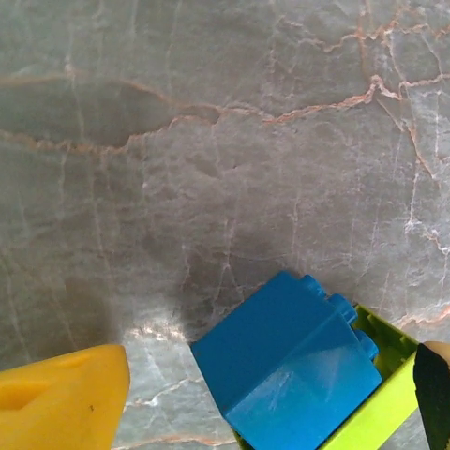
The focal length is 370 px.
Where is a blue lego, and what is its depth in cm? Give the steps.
Pixel: (288, 369)
Endpoints: (226, 419), (356, 312)
Apparent span = sqrt((356 - 226)**2 + (419 - 312)**2) = 168 px
True span ~ 4.3 cm
Depth = focal length * true span / apparent span = 370 * 4.3 / 168 = 9.5 cm
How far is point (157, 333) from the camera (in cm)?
10.8
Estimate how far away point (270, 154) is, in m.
0.110
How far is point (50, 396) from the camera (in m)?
0.067
